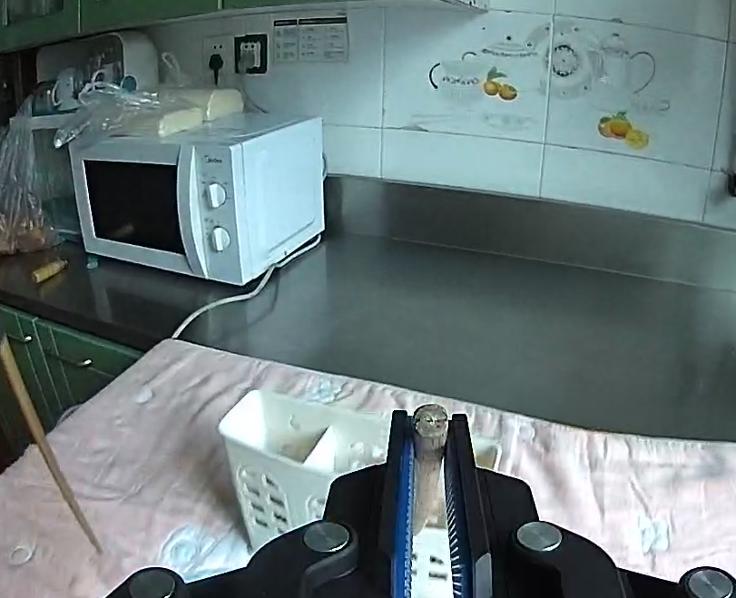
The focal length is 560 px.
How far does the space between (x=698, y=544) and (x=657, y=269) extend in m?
0.696

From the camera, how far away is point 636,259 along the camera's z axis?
39.58 inches

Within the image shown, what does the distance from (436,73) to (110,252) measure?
0.747 m

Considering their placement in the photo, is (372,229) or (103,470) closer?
(103,470)

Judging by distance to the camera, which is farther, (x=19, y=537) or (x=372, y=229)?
(x=372, y=229)

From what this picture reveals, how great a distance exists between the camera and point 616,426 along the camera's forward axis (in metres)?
0.612

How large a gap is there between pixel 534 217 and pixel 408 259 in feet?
0.859

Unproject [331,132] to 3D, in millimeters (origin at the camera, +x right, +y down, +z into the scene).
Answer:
(-81, -354, 1159)

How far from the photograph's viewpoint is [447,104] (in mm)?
1046

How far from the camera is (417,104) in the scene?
1.068 m

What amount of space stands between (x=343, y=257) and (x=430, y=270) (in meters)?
0.174

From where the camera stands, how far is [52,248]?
1.129 m

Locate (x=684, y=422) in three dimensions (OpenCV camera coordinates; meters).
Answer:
(0.392, 0.157, 0.606)

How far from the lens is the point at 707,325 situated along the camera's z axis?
82.6 centimetres

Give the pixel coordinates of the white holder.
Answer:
(279, 471)

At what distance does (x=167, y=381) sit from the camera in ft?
2.254

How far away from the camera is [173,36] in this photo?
118.4cm

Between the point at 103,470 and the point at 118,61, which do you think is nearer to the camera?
the point at 103,470
